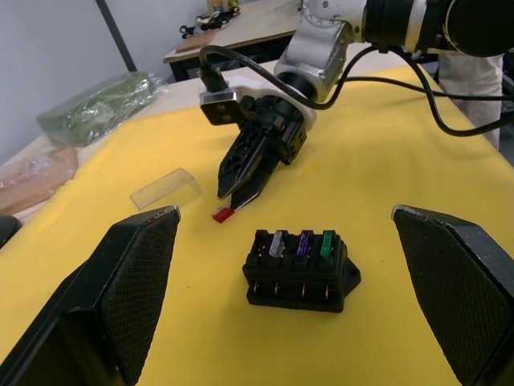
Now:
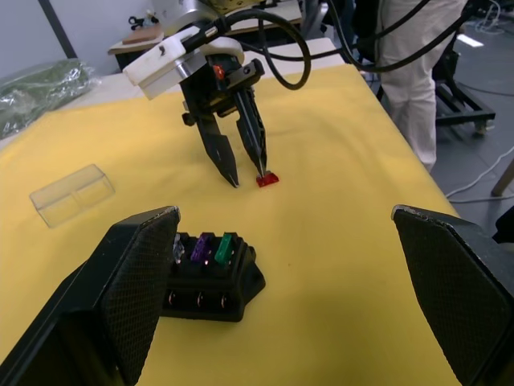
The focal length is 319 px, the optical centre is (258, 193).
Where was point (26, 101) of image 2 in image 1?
[106, 111]
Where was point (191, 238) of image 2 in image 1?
[290, 235]
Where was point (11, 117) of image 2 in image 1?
[94, 126]
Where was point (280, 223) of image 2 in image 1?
[367, 223]
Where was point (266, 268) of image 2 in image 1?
[360, 263]
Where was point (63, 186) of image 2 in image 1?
[157, 189]
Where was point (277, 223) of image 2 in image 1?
[364, 223]
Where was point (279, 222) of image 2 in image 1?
[366, 222]
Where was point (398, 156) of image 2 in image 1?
[480, 158]
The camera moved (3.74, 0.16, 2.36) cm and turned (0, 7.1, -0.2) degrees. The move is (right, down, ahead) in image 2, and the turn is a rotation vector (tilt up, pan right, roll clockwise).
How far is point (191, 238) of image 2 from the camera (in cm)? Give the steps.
Same point in image 1: (290, 235)
Lens distortion: small
With the camera's turn undone = (290, 235) rotated by (0, -7.1, 0.2) degrees = (250, 235)
Parallax in x = 250 - 191 = 59 px
Pixels from centre = 250 - 258 = -8 px
Depth = (focal length * move right - pixels from centre * move ahead) / parallax = (319 * 3.74 - (-8) * 2.36) / 59 = (1193.06 - (-18.88)) / 59 = 1211.94 / 59 = 20.5 cm
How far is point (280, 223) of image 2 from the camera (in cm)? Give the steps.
Same point in image 1: (367, 223)
Lens distortion: small
With the camera's turn undone = (367, 223) rotated by (0, -7.1, 0.2) degrees = (324, 222)
Parallax in x = 324 - 280 = 44 px
Pixels from centre = 324 - 258 = 66 px
Depth = (focal length * move right - pixels from centre * move ahead) / parallax = (319 * 3.74 - 66 * 2.36) / 44 = (1193.06 - 155.76) / 44 = 1037.3 / 44 = 23.6 cm
